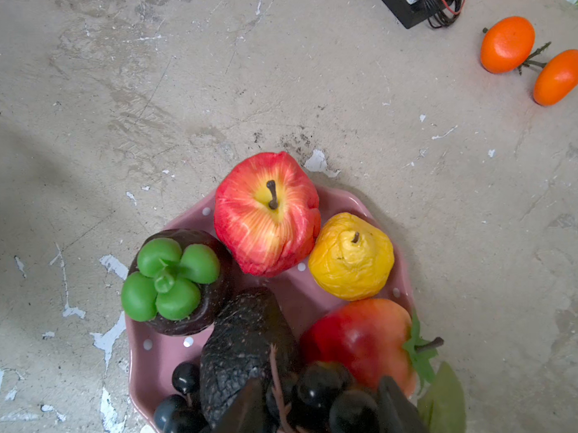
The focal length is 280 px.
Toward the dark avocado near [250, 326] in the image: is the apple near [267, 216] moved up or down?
down

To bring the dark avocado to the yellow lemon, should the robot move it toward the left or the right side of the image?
right

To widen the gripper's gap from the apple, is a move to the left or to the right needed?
right

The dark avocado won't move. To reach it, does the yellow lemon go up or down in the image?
down

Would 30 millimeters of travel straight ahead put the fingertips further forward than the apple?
no

